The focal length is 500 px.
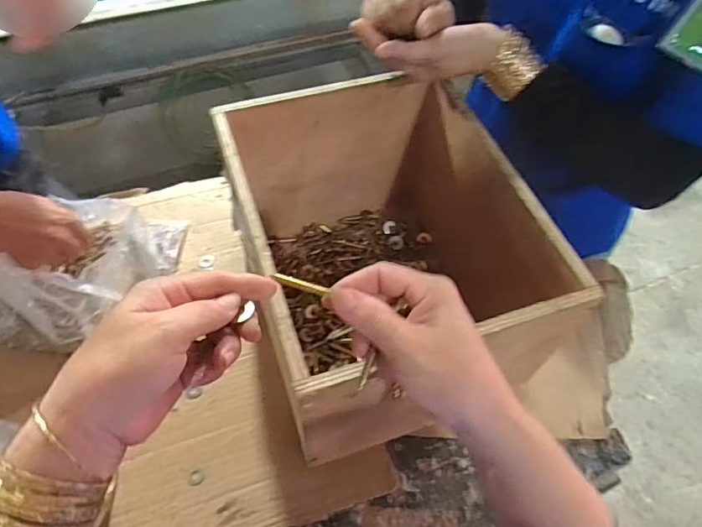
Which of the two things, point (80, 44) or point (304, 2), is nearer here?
point (80, 44)

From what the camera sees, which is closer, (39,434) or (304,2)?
(39,434)

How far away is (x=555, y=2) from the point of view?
493mm

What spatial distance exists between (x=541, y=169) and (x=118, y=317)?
0.50 meters

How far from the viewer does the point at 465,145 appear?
54.1cm

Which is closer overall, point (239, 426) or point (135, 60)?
point (239, 426)

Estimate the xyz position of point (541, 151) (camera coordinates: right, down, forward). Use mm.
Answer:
(221, -130, 576)

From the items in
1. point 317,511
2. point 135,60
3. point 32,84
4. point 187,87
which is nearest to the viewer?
point 317,511

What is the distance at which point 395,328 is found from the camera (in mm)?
286

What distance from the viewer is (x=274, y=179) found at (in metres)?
0.61

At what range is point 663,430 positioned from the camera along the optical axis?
144.1cm

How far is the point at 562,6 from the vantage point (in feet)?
1.60

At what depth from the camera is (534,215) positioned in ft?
1.48

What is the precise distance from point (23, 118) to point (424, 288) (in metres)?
1.93

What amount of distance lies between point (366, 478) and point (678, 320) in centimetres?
148.2

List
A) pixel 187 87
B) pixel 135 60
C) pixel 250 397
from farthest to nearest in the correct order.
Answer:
pixel 187 87 → pixel 135 60 → pixel 250 397

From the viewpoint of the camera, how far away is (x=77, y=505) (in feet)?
0.78

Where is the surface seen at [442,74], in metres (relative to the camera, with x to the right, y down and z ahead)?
(0.091, -0.189, 0.494)

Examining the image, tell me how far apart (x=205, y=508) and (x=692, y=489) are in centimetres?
143.1

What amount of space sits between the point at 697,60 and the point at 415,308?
356 millimetres

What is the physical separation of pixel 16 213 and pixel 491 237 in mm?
534

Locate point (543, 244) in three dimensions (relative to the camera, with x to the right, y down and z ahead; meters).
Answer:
(0.174, -0.017, 0.448)

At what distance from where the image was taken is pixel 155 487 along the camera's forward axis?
0.54m
